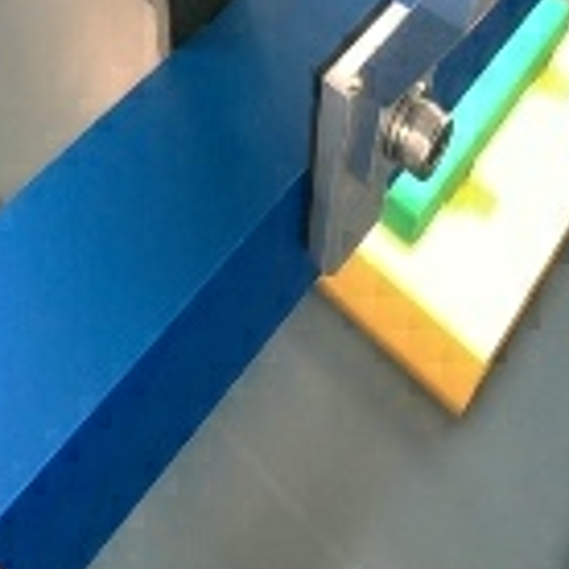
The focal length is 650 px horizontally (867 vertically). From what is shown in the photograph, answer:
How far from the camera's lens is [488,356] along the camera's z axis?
340mm

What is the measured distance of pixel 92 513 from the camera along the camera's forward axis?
105 mm

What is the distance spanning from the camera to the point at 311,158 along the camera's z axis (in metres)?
0.121

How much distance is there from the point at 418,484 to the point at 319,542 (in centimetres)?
6.2

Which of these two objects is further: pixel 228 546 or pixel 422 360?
pixel 422 360

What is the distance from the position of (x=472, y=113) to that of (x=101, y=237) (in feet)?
1.022

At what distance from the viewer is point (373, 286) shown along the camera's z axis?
37.8 cm

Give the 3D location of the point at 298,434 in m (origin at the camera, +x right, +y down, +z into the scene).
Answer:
(0.008, 0.065, 0.372)

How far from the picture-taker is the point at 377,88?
0.357 ft

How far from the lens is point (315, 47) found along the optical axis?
0.138 metres

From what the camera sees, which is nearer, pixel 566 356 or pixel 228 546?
pixel 228 546

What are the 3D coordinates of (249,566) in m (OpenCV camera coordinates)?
(-0.019, 0.112, 0.336)

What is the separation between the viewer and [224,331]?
120mm

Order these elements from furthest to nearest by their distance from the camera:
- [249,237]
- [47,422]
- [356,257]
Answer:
[356,257], [249,237], [47,422]

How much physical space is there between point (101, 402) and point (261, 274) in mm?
40

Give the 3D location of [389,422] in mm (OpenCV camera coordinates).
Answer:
(60, 60, 380)

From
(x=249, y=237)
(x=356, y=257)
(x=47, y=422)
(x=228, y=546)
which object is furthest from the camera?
(x=356, y=257)

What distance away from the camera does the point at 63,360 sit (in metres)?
0.097

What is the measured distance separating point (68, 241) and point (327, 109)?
0.047 metres

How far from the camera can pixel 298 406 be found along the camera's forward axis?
0.380 m

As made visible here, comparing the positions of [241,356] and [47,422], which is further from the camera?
[241,356]

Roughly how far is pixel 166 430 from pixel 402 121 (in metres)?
0.058

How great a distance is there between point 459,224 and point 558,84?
0.121 m
